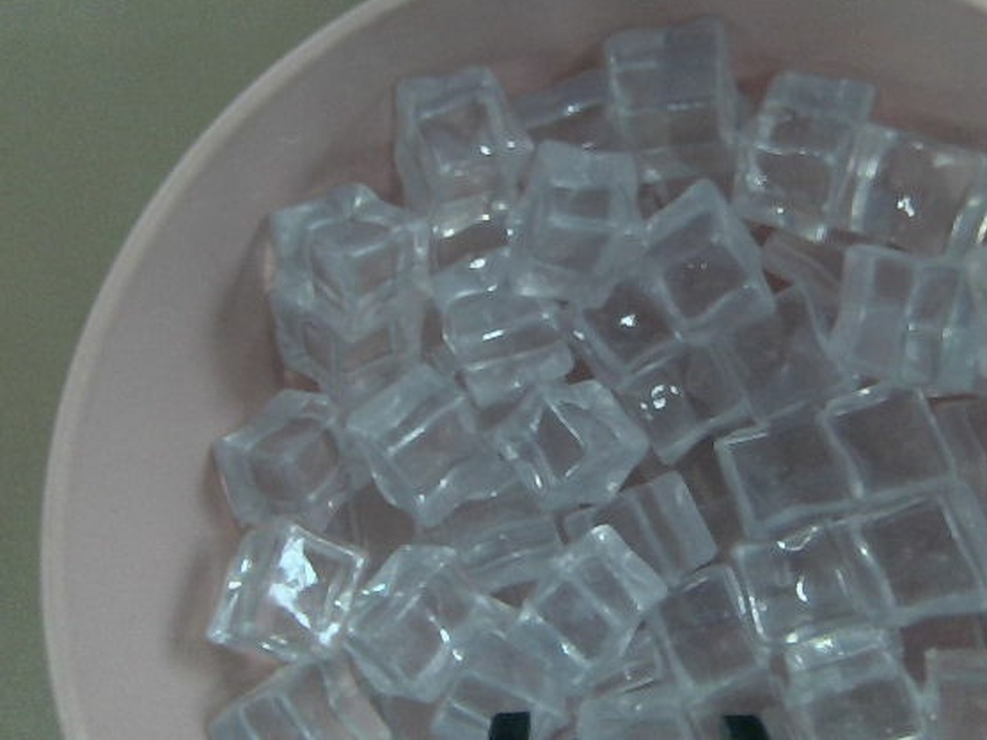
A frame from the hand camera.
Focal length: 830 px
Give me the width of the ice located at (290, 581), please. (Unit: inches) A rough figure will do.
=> approximately 1 in
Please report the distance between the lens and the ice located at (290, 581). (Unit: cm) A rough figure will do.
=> approximately 16 cm
